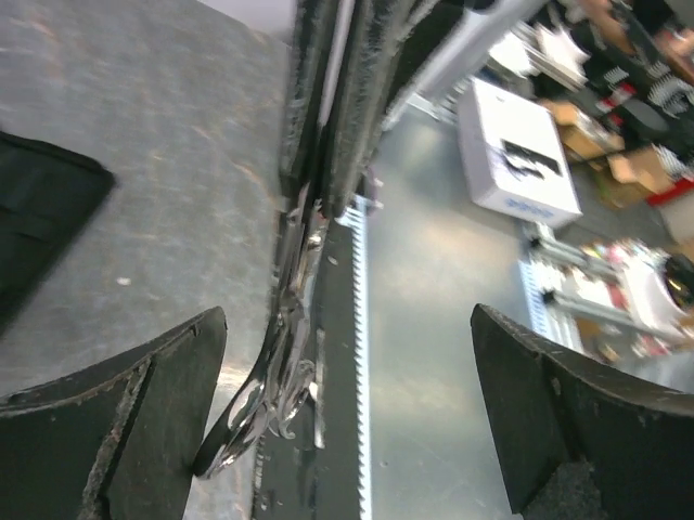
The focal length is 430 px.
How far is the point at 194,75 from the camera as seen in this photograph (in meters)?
0.57

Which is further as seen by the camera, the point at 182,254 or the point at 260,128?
the point at 260,128

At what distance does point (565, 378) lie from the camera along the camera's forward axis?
8.4cm

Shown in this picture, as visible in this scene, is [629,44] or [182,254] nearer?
[182,254]

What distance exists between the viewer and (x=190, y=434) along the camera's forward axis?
114 mm

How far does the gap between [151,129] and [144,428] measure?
1.614 feet

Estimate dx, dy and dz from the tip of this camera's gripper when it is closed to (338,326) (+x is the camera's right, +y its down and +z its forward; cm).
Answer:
(-1.6, 6.1, 36.8)

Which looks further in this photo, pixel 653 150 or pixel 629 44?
pixel 653 150

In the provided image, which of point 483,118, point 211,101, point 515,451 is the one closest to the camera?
point 515,451

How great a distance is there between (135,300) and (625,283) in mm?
918

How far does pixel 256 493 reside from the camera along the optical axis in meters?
0.40

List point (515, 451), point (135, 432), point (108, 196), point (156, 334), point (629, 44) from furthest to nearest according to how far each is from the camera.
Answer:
point (629, 44), point (108, 196), point (156, 334), point (515, 451), point (135, 432)

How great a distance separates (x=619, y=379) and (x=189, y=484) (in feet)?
0.35

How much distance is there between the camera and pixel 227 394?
42.2 cm

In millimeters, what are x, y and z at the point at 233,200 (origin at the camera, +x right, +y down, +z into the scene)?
(-146, -74, 518)

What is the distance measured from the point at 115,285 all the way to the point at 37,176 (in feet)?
0.41

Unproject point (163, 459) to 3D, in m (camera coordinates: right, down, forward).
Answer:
(-0.045, 0.047, 0.099)

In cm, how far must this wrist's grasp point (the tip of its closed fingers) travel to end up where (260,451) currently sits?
32.5

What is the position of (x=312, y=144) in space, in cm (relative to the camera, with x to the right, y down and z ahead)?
(-0.9, -2.6, 9.3)

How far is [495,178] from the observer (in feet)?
2.41

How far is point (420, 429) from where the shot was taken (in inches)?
20.40

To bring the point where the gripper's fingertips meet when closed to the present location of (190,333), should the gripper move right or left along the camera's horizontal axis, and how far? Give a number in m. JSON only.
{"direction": "left", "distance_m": 0.043}

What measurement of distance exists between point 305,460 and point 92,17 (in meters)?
0.58

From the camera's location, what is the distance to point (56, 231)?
36.6 centimetres

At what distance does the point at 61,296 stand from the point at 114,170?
0.492 feet

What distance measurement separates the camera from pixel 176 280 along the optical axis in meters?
0.44

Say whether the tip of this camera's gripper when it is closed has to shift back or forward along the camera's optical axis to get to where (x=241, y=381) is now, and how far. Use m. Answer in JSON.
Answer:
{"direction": "forward", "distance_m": 0.284}
